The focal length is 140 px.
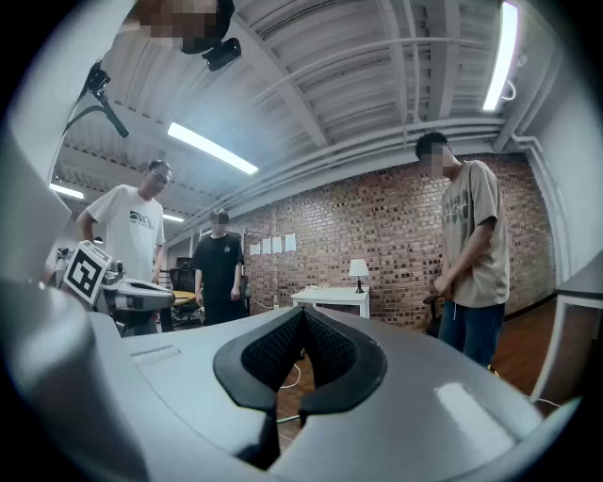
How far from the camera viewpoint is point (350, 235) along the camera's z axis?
1.92 metres

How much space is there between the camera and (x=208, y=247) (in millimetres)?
1318

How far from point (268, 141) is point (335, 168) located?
1.19 m

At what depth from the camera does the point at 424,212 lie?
4.851ft

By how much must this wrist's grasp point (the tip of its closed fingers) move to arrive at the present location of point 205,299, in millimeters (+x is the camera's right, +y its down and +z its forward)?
(-955, 581, 1063)

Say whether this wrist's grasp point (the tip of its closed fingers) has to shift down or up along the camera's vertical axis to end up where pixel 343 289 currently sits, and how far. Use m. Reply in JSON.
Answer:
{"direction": "down", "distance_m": 0.628}

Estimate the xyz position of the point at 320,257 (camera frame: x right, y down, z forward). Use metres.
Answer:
(0.266, 0.323, 2.095)

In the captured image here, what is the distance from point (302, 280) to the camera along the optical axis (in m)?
2.17

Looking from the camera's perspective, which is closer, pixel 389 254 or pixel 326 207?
pixel 389 254

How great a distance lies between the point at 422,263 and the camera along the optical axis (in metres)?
1.41

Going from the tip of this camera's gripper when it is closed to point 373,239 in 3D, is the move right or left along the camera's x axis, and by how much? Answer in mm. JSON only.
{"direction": "right", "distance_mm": 944}

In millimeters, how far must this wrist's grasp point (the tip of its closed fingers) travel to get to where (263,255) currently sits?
2691

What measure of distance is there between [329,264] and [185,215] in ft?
17.45

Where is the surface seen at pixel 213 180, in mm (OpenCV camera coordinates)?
(-2045, -1273, 2791)

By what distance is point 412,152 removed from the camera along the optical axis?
5.320 ft

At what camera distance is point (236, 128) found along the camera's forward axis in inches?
65.31

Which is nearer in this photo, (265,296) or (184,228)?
(265,296)

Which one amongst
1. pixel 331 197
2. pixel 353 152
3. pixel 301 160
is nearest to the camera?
pixel 353 152

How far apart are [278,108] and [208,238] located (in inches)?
71.66

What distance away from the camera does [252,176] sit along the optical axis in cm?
284.2

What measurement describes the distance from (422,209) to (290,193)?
2141mm

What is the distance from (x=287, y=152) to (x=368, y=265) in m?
2.21

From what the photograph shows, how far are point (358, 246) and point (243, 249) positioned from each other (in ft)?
7.81

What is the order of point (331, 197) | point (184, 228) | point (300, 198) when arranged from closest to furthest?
1. point (331, 197)
2. point (300, 198)
3. point (184, 228)

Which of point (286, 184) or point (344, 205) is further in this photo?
point (286, 184)

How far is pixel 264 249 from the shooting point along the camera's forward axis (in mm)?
2684

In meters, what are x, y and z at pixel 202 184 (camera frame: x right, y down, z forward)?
(-2.445, -1.238, 2.894)
